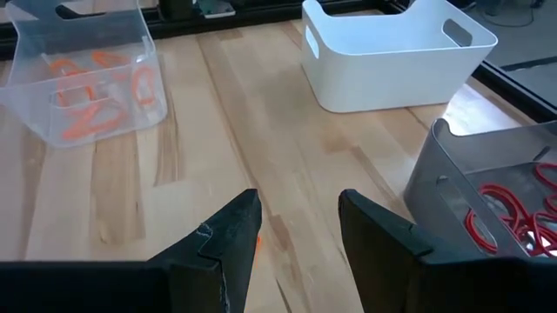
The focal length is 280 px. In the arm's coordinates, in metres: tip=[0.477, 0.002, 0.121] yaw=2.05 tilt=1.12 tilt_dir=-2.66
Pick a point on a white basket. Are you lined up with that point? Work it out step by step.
White basket: pixel (385, 62)
Spot straight below the gripper: (291, 302)
Offset right in the picture ≈ 0.099 m
Offset up in the picture ≈ 0.204 m
Picture right, in the arm's axes = (cos(yaw), sin(yaw)) = (cos(2.05), sin(2.05)) = (-0.461, 0.887)
Picture up, in the arm's axes = (-sin(yaw), cos(yaw)) = (-0.887, -0.461)
Move = offset right × picture right + offset up × picture up = 0.099 × (-0.461, 0.887) + 0.204 × (-0.887, -0.461) = (-0.227, -0.006) m
Target = tip + move = (0.477, 0.002) + (-0.227, -0.006) = (0.250, -0.004) m
Distance to move = √((-0.227)² + (-0.006)²) = 0.227 m
Lined up (within 0.02 m)? 0.227 ≥ 0.02, so no
